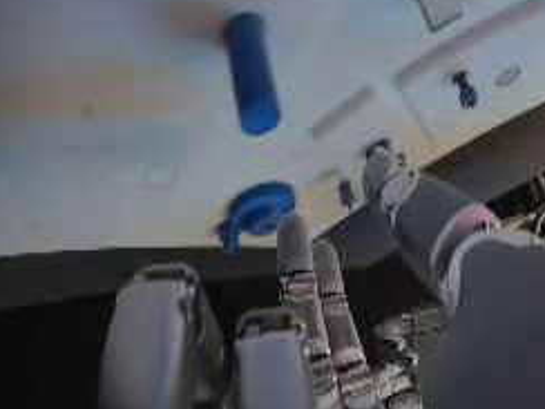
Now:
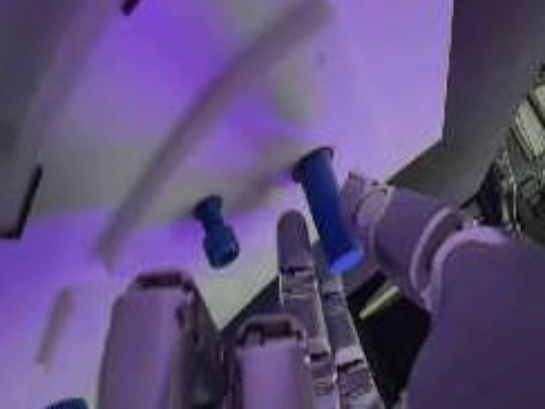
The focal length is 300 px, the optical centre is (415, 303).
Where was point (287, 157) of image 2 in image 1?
[499, 68]
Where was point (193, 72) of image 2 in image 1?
[494, 10]
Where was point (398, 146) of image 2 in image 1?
[544, 87]
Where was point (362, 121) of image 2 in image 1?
[535, 63]
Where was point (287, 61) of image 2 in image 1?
[522, 20]
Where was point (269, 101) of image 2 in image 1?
[508, 36]
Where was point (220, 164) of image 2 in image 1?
[476, 56]
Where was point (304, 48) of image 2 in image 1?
[530, 17]
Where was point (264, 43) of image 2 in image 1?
[519, 10]
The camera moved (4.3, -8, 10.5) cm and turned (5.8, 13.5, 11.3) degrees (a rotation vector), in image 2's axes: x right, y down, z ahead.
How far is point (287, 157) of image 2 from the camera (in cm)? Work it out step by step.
In image 1: (499, 68)
Lens distortion: too large to triangulate
Estimated depth ≈ 11.8 cm
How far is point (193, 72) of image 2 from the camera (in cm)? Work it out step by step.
In image 1: (494, 10)
Lens distortion: too large to triangulate
Estimated depth ≈ 5.8 cm
